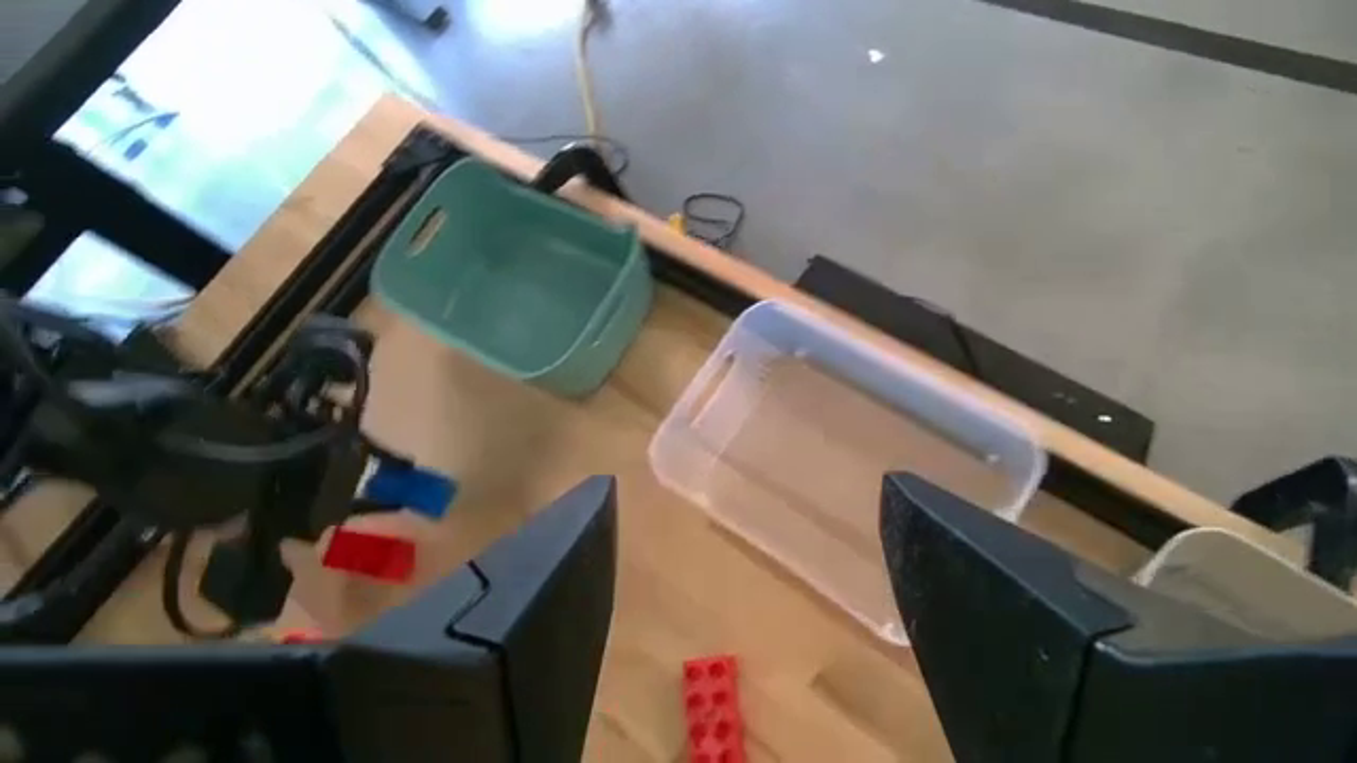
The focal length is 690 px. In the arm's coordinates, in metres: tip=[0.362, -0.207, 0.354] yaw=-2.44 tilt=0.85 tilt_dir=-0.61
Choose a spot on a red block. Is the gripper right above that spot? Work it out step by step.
Red block: at (709, 675)
Where the gripper would land: (878, 659)
Gap right in the image ≈ -0.101 m
Gap up in the image ≈ -0.009 m
Image right, in the arm's axes = (cos(yaw), sin(yaw)) = (cos(-2.44), sin(-2.44)) = (-0.764, -0.645)
Image up, in the arm's axes = (-sin(yaw), cos(yaw)) = (0.645, -0.764)
Move = gap right * image right + gap up * image up = -0.101 * (-0.764, -0.645) + (-0.009) * (0.645, -0.764) = (0.071, 0.072) m
Goal = tip + move = (0.362, -0.207) + (0.071, 0.072) = (0.433, -0.135) m
Length of the move = sqrt(0.071^2 + 0.072^2) = 0.101 m
Lined up (within 0.02 m)? 0.101 >= 0.02, so no
